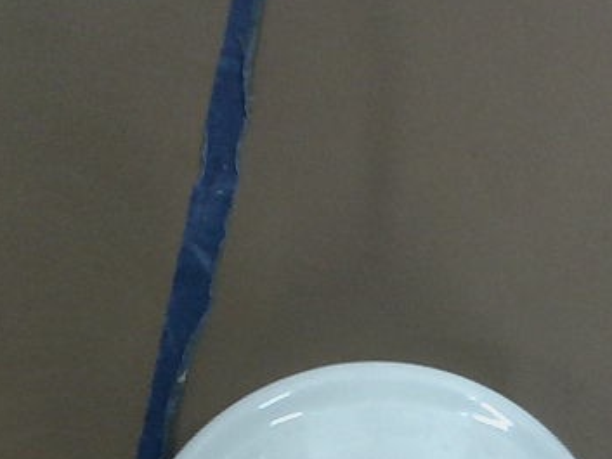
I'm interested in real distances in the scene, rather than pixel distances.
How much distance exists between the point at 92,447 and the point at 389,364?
0.070 metres

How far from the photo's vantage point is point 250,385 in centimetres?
18.2

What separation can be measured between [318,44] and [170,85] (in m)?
0.034

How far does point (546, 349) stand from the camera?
0.179 metres

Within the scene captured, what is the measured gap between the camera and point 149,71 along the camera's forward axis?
185mm

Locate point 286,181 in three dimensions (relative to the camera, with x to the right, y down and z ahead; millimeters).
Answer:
(-4, -11, 183)

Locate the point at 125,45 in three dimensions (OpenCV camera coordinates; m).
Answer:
(-0.040, -0.041, 0.186)

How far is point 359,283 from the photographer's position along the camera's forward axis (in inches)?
7.15

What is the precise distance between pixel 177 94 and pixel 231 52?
15 mm

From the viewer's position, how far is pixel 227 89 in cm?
18.4

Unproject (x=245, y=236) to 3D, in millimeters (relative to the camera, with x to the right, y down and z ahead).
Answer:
(-14, 2, 183)

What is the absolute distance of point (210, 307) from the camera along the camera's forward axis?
7.21 inches

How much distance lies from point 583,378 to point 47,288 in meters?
0.123

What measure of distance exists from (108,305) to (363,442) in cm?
6.5

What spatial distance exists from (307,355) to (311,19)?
76mm

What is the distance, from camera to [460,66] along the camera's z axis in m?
0.182

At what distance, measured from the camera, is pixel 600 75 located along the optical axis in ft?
0.592

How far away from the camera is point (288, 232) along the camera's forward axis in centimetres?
18.3
